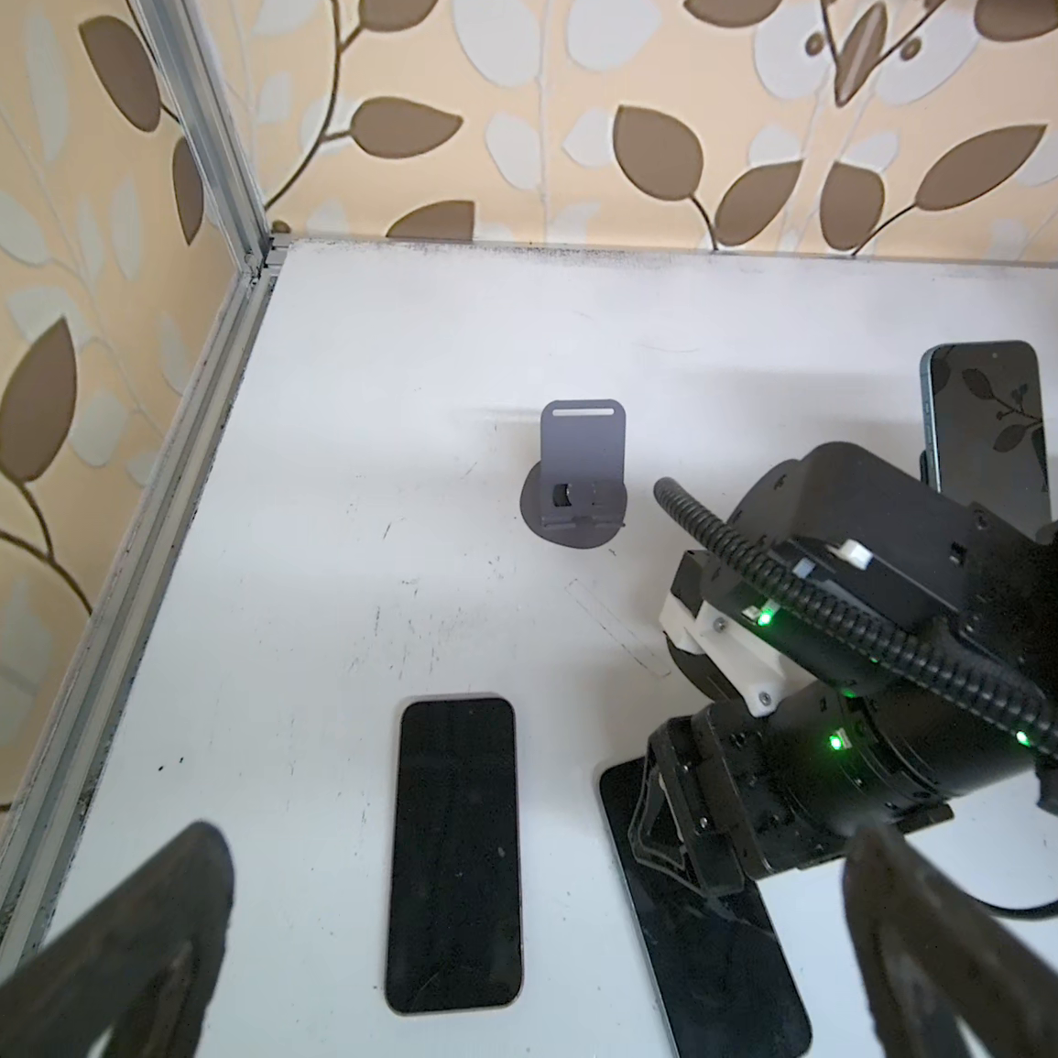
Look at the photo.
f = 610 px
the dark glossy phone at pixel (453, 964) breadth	7.0 cm
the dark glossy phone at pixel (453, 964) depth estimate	31.6 cm
